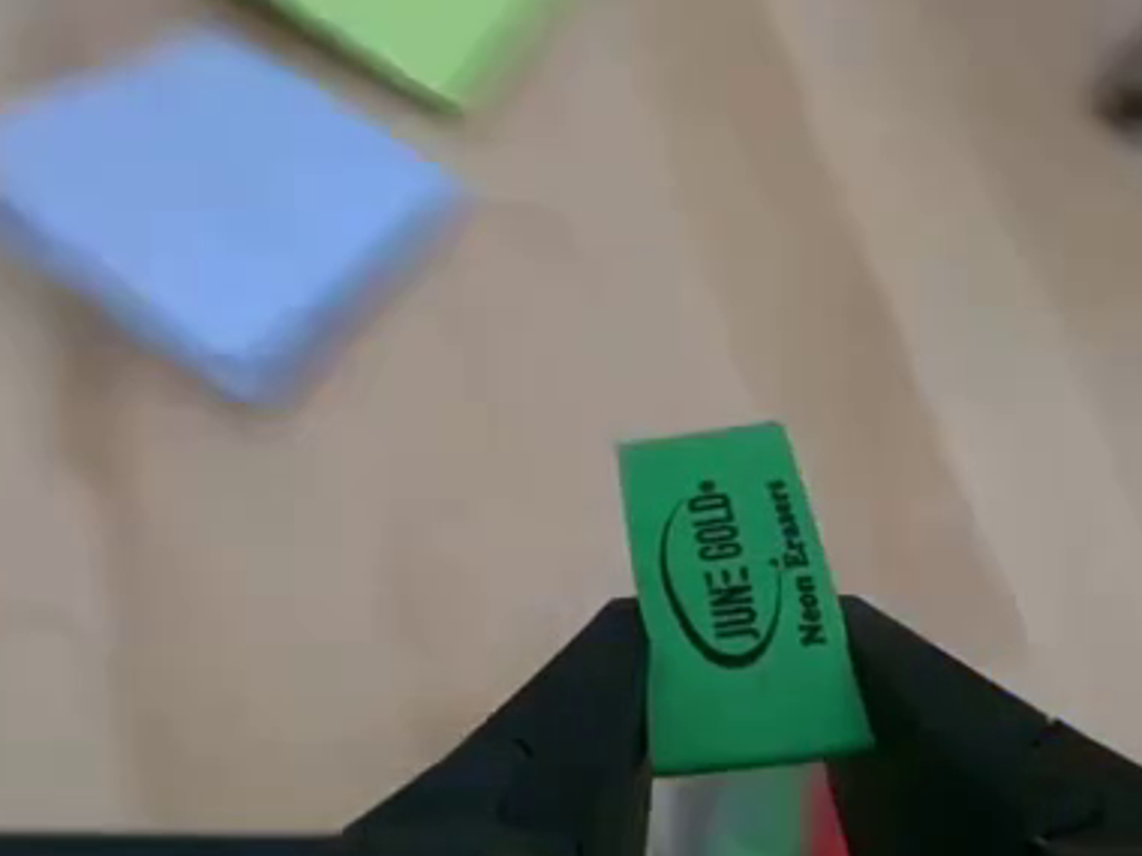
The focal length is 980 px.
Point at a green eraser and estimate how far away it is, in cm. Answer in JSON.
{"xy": [743, 599], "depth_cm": 9.9}
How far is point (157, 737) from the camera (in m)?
0.18
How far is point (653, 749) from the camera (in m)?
0.09
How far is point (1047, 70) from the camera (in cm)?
30.3
